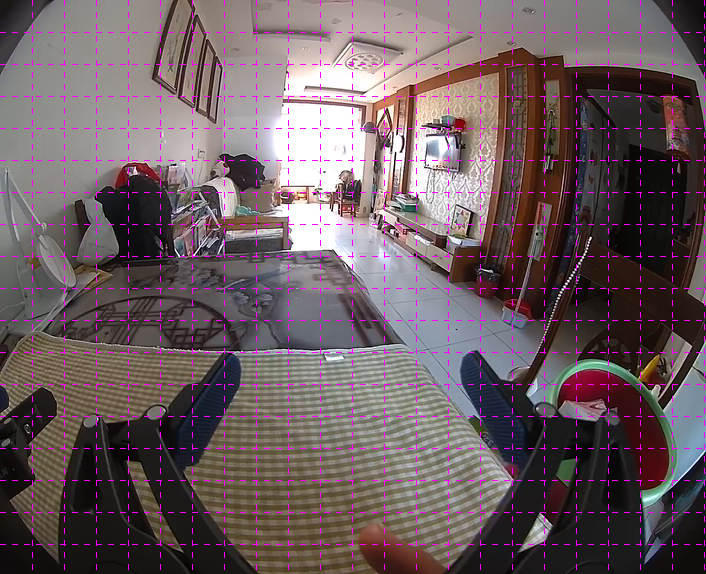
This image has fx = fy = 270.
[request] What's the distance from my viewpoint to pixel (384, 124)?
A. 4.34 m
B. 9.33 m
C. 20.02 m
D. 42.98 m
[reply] A.
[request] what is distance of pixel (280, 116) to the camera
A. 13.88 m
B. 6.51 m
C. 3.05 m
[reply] C.
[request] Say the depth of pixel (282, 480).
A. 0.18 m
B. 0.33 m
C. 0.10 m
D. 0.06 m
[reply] A.
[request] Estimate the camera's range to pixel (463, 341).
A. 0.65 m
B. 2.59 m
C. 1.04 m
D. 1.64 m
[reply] D.
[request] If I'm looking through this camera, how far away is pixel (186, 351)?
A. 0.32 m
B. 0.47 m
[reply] A.
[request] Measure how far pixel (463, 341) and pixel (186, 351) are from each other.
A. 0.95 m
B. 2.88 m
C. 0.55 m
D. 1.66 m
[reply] D.
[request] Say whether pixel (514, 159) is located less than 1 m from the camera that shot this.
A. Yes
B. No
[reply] B.
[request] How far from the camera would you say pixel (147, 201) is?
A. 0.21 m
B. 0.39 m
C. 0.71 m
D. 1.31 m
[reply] C.
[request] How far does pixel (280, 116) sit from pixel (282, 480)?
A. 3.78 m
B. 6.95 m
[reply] A.
